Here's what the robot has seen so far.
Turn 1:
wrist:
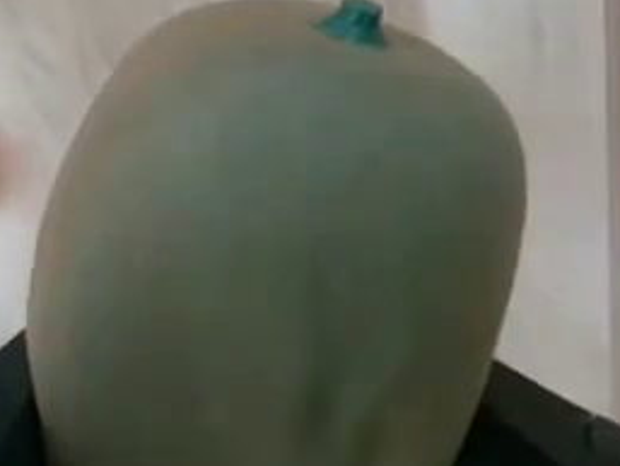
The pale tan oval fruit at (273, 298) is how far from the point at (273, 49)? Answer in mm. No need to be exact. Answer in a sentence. My estimate is 22 mm.
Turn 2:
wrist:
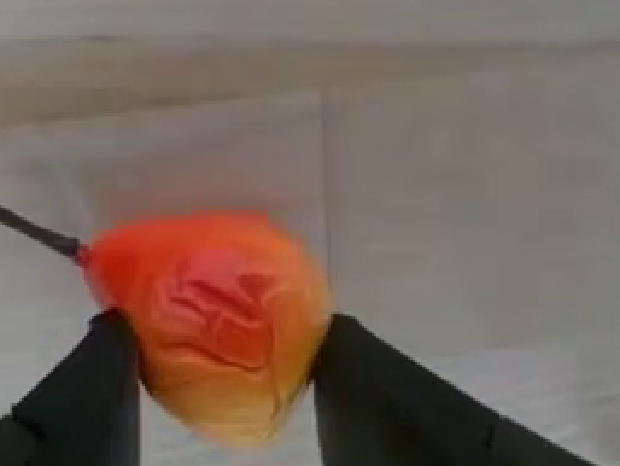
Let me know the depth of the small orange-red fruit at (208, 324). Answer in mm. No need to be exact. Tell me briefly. Looks like 100 mm.
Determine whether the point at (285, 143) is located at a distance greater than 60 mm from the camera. Yes
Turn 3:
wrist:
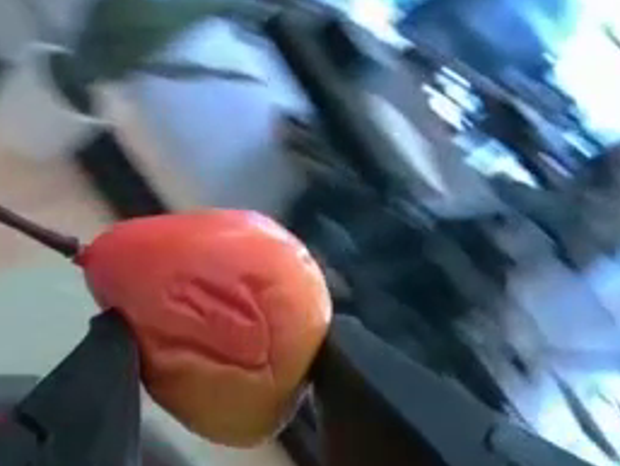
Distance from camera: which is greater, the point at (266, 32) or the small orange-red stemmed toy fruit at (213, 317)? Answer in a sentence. The point at (266, 32) is the farther one.
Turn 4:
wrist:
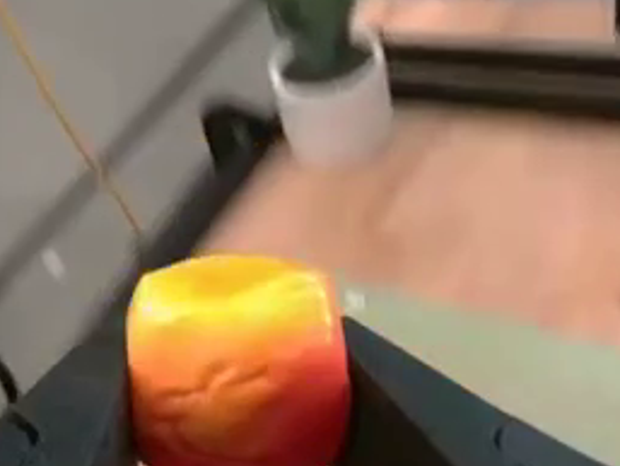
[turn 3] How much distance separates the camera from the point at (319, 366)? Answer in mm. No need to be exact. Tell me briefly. Roughly 106 mm from the viewpoint.
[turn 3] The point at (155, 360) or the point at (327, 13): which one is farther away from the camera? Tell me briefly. The point at (327, 13).
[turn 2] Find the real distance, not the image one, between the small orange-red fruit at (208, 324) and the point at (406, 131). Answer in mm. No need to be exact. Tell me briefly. 42 mm or so.
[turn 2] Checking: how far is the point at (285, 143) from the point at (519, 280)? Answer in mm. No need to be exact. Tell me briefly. Estimated: 46 mm.
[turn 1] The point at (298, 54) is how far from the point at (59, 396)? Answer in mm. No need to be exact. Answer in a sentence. They're about 39 mm apart.
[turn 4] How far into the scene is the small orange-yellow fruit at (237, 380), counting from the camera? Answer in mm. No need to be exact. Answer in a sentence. The camera is 90 mm from the small orange-yellow fruit at (237, 380).
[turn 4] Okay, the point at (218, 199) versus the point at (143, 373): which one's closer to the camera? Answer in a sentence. Pretty sure it's the point at (143, 373).
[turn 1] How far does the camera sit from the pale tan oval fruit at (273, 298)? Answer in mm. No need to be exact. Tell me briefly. Approximately 69 mm.
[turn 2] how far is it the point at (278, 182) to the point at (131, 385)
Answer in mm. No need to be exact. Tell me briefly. Close to 45 mm.
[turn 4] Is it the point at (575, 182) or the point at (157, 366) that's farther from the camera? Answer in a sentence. It's the point at (575, 182).
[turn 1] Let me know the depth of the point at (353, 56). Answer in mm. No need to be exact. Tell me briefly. Roughly 72 mm from the viewpoint.
